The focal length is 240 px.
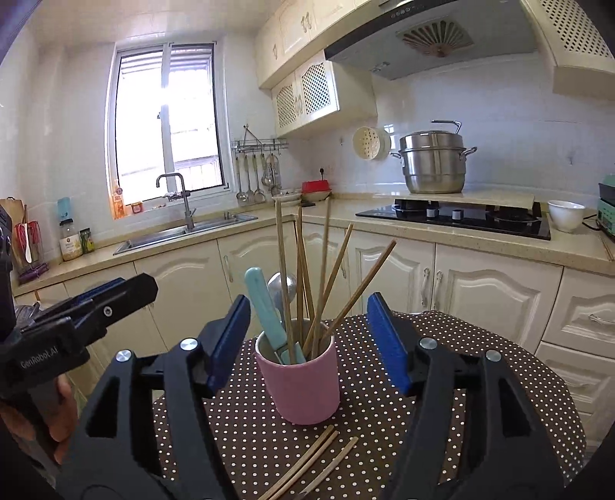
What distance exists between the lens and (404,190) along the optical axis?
128.4cm

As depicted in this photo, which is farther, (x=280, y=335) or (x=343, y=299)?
(x=343, y=299)

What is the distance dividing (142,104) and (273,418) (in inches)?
75.50

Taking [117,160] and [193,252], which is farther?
[117,160]

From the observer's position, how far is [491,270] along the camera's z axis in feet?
1.582

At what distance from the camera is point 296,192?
6.081ft

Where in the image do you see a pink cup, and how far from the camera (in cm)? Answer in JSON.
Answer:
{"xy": [300, 383], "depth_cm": 18.5}

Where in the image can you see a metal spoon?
(275, 288)

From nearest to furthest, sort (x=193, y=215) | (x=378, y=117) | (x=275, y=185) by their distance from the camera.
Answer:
(x=378, y=117) → (x=193, y=215) → (x=275, y=185)

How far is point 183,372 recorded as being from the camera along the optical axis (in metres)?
0.058

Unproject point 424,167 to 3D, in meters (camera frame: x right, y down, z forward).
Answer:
(0.413, -0.255, 0.758)

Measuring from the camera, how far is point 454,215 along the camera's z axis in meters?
0.640

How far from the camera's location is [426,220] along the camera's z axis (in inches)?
28.05

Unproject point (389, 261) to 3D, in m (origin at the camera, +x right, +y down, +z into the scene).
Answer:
(0.274, 0.081, 0.787)

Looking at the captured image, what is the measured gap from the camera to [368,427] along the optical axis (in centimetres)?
18.9

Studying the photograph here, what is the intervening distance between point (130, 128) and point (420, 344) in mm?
1874

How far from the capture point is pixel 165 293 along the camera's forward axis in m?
0.895

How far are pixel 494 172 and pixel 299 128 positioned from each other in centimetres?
123.7

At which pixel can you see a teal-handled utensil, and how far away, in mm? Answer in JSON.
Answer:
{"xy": [265, 308], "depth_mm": 235}

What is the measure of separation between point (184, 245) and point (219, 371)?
1.005 m
